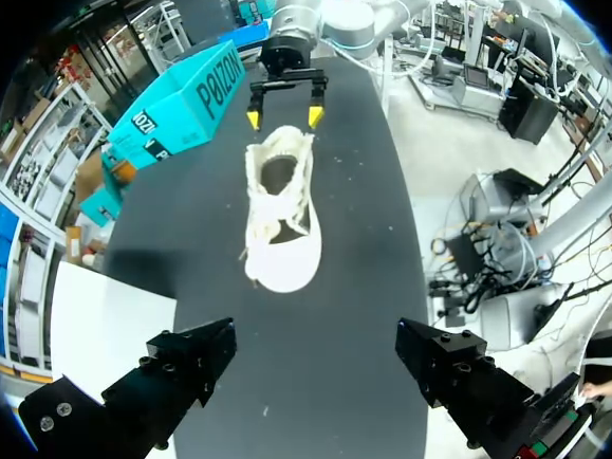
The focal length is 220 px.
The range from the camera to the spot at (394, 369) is 0.21 metres.
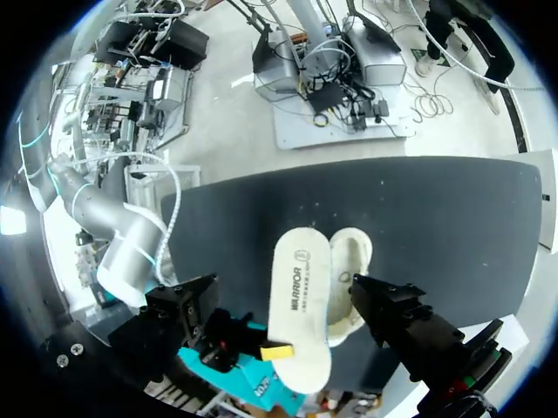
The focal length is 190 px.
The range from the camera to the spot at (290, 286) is 0.19 metres.
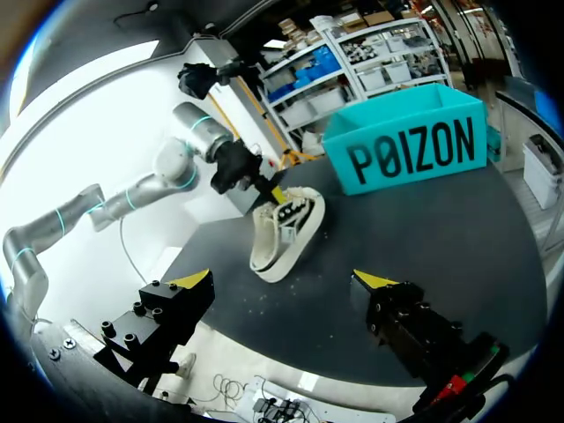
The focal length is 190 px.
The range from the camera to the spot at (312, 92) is 2.04 metres.
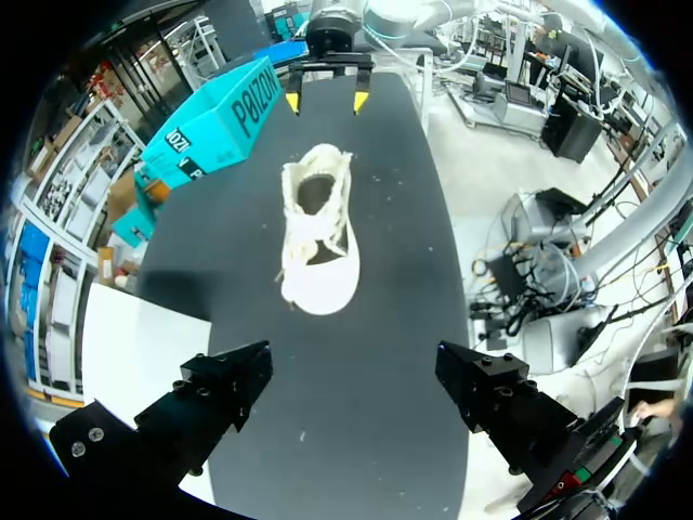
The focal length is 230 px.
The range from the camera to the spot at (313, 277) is 0.25 metres.
